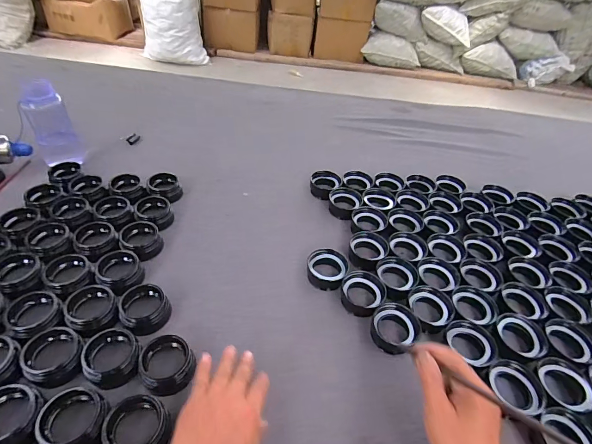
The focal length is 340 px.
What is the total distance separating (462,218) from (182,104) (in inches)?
30.98

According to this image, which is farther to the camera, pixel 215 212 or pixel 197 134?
pixel 197 134

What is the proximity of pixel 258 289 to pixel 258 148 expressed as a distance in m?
0.440

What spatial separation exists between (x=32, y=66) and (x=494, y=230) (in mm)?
1401

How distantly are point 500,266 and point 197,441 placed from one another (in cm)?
54.8

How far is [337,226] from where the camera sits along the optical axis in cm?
67.9

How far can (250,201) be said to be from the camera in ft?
2.319

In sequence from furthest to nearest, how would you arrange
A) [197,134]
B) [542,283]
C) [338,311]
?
[197,134]
[542,283]
[338,311]

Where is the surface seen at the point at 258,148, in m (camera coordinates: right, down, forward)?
(-0.096, -0.188, 0.866)

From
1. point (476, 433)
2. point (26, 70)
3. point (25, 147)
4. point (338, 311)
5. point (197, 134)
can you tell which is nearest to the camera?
point (476, 433)

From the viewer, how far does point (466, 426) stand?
1.030 feet

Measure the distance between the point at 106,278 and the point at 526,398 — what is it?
620 millimetres

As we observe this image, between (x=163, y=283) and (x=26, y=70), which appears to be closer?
(x=163, y=283)

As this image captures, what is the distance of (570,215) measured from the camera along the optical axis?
2.425 ft

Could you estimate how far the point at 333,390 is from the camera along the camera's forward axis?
444 mm

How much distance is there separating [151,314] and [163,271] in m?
0.084

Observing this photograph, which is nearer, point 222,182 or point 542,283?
point 542,283

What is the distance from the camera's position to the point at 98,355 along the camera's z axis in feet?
1.408

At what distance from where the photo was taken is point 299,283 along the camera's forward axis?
1.825 ft

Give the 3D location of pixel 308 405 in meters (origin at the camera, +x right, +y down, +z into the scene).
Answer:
(0.016, 0.231, 0.430)

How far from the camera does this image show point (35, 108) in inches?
25.69

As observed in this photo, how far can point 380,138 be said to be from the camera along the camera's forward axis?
988 millimetres

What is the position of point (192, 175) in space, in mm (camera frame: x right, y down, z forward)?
(-232, -104, 763)
